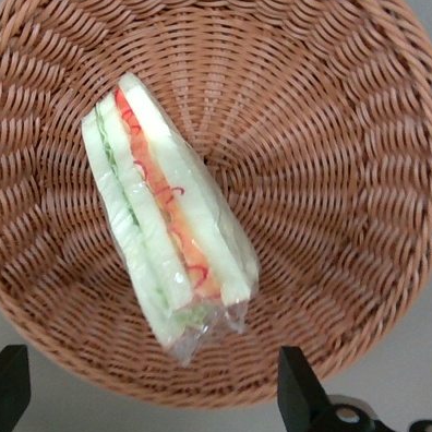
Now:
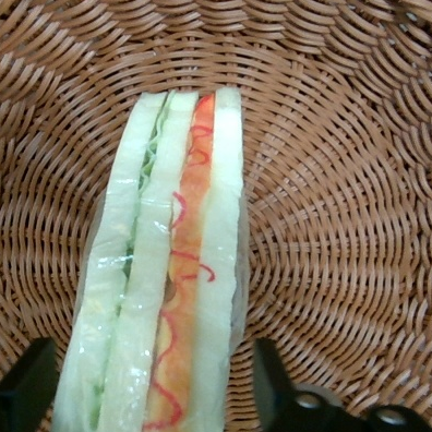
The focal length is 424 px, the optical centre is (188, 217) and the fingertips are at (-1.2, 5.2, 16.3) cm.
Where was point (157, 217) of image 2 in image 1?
[133, 181]
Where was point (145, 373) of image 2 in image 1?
[178, 265]
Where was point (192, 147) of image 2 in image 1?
[129, 127]
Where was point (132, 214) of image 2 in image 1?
[119, 191]
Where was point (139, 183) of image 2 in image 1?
[112, 171]
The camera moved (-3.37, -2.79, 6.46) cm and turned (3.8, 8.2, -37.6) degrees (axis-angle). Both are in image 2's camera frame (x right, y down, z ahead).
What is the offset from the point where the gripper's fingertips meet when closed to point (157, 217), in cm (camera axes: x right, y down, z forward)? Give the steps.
In image 1: (133, 181)
Lens distortion: small
Without the rotation = (133, 181) rotated by (-3.8, -8.2, 37.6) degrees = (100, 161)
Shift in x = 100 - 157 = -57 px
Pixels from centre = 100 - 188 = -88 px
Depth = (focal length * move right - pixels from centre * move ahead) / shift = (424 * (-3.37) - (-88) * 6.46) / (-57) = (-1428.88 - (-568.48)) / (-57) = -860.4 / (-57) = 15.1 cm
Right of the camera = (x - centre x) * depth / focal length = (157 - 188) * 15.1 / 424 = -1.1 cm
Down from the camera = (y - centre y) * depth / focal length = (217 - 217) * 15.1 / 424 = 0.0 cm
Offset = (right, down, depth) - fingertips = (-1.1, 0.0, 15.1) - (-1.2, 5.2, 16.3) = (0.1, -5.2, -1.2) cm
Would the fingertips close on that exact spot? no
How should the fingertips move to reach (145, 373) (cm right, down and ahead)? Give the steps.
In image 1: (178, 265)
Lens distortion: small
Without the rotation = (178, 265) rotated by (-3.8, -8.2, 37.6) degrees = (83, 257)
Shift in y = 257 - 373 = -116 px
Pixels from centre = 257 - 217 = 40 px
Depth = (focal length * move down - pixels from centre * move ahead) / shift = (424 * (-2.79) - 40 * 6.46) / (-116) = (-1182.96 - 258.4) / (-116) = -1441.36 / (-116) = 12.4 cm
Right of the camera = (x - centre x) * depth / focal length = (145 - 188) * 12.4 / 424 = -1.3 cm
Down from the camera = (y - centre y) * depth / focal length = (373 - 217) * 12.4 / 424 = 4.6 cm
Offset = (right, down, depth) - fingertips = (-1.3, 4.6, 12.4) - (-1.2, 5.2, 16.3) = (-0.1, -0.6, -3.9) cm
Would the fingertips close on that exact spot? maybe
